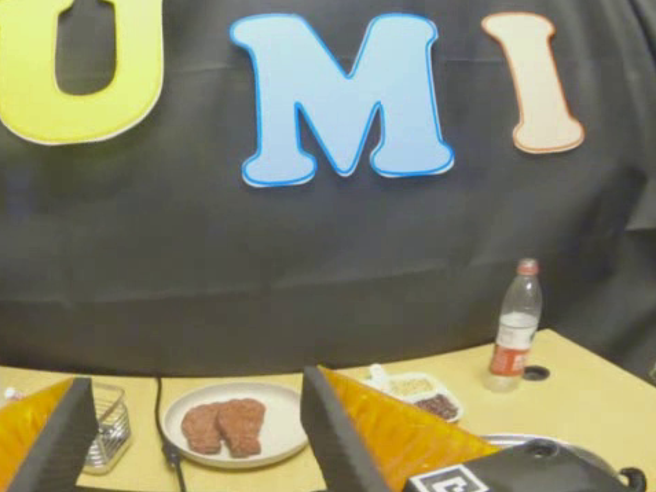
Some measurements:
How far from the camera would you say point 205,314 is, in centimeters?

71.7

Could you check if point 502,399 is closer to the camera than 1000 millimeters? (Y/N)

Y.

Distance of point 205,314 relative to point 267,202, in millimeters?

237

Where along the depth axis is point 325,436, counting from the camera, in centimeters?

12.5

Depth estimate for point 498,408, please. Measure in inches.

24.1

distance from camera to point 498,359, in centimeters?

65.4

